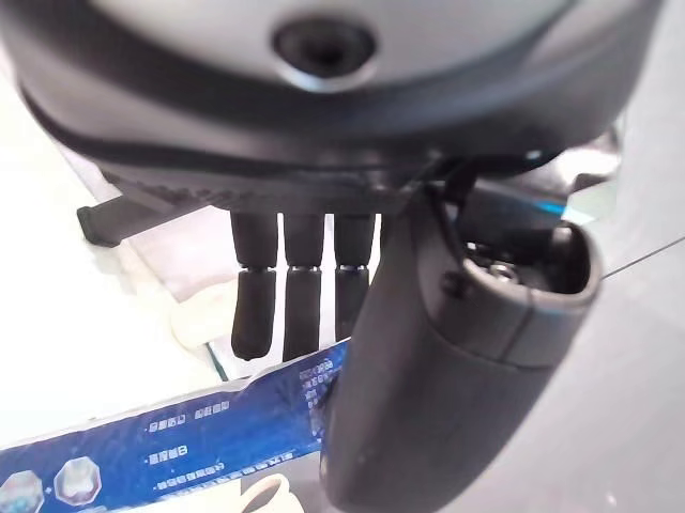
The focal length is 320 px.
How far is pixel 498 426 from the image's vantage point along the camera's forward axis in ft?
0.20

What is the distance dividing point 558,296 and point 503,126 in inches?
1.04

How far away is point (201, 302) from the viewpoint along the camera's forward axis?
52.1 centimetres

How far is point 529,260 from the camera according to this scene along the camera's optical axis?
5.6cm

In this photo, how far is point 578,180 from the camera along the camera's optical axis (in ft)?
0.17

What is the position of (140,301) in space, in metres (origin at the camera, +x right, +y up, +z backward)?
(-0.317, -0.052, -0.506)

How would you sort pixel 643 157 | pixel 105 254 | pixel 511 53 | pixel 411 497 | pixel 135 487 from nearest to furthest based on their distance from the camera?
pixel 511 53 < pixel 411 497 < pixel 135 487 < pixel 105 254 < pixel 643 157

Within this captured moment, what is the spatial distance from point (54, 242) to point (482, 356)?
51.7 centimetres

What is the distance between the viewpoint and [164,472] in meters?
0.11

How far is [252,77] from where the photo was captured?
0.04 meters

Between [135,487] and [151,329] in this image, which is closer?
[135,487]

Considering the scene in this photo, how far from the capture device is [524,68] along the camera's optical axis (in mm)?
42

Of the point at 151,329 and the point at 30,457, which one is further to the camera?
the point at 151,329

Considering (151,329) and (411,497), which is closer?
(411,497)

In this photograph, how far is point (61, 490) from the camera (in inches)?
4.51

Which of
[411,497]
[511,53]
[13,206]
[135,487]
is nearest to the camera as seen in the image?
[511,53]

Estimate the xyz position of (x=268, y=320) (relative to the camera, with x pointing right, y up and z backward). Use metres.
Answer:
(-0.037, -0.025, -0.159)

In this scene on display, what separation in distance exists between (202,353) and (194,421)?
560 mm

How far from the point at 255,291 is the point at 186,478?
76mm

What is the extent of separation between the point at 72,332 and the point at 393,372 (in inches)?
17.80

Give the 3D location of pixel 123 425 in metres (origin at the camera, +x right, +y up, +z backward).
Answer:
(-0.081, -0.058, -0.119)

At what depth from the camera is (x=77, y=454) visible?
11.8cm

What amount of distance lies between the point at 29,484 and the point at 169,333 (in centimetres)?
45.5
